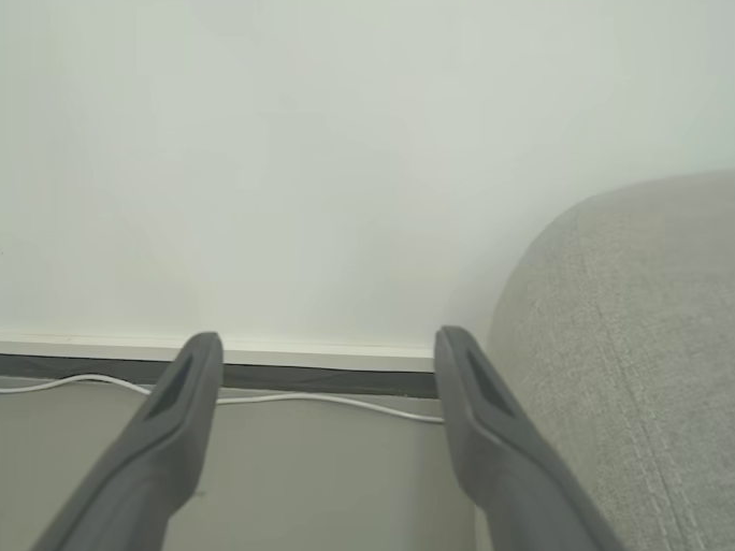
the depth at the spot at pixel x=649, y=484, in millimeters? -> Roughly 168 mm.
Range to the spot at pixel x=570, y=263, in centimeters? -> The depth is 28.6 cm.
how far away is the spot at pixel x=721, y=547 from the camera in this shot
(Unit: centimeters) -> Roughly 14.2 cm from the viewpoint.
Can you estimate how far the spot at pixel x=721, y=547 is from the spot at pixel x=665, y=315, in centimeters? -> I'd say 9.7 cm.
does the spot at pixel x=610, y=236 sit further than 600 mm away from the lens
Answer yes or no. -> no
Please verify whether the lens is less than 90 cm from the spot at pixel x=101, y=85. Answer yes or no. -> yes
